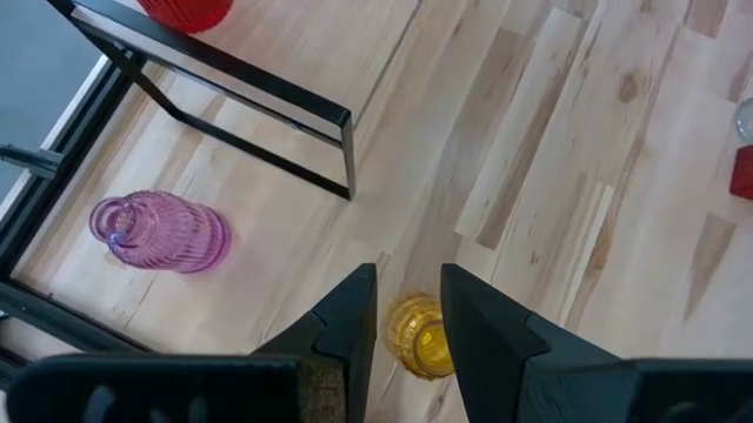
Taking the yellow vase @ (x=417, y=341) as the reference point, is the purple vase @ (x=162, y=233) to the right or to the left in the picture?
Answer:
Left.
Considering the gripper fingers open to 3 inches, is the purple vase @ (x=162, y=233) too wide to fit between them? (yes/no)
Answer:
No.
Toward the yellow vase @ (x=417, y=341) in the image: is the purple vase @ (x=162, y=233) moved up or down?
Answer:
Down.
